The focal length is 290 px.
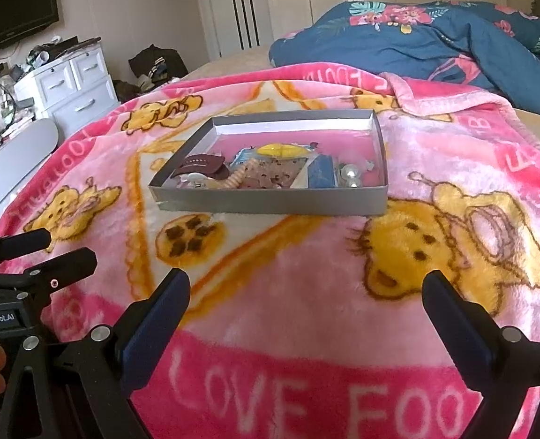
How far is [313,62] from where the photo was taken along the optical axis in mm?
630

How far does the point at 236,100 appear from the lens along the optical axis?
67.8cm

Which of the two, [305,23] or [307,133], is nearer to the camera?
[307,133]

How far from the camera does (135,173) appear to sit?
47.8 centimetres

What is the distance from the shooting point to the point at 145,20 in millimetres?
1991

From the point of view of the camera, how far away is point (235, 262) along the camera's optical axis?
0.939 ft

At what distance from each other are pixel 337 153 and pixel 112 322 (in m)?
0.37

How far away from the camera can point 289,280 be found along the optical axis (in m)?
0.26

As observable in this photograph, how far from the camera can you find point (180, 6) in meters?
2.39

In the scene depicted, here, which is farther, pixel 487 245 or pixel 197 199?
pixel 197 199

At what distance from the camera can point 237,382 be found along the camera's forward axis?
195mm

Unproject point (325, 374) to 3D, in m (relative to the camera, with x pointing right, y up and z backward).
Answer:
(0.036, -0.114, -0.185)

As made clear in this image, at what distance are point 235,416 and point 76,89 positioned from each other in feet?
5.57

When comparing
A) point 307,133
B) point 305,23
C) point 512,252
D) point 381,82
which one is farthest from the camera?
point 305,23

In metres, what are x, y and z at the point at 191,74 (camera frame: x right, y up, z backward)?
(-0.390, 0.673, -1.209)

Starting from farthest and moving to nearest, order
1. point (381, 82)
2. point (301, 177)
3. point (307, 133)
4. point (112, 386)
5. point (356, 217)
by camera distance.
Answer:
point (381, 82), point (307, 133), point (301, 177), point (356, 217), point (112, 386)

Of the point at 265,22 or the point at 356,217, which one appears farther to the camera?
the point at 265,22

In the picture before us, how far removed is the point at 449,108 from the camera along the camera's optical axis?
1.471 feet

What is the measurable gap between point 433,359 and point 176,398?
0.20 m

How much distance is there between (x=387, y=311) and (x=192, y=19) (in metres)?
3.55

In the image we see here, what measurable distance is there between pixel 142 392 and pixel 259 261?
0.17m

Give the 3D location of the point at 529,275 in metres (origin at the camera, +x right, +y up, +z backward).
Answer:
(0.232, -0.060, -0.179)

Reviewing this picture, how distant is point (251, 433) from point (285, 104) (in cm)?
59.8
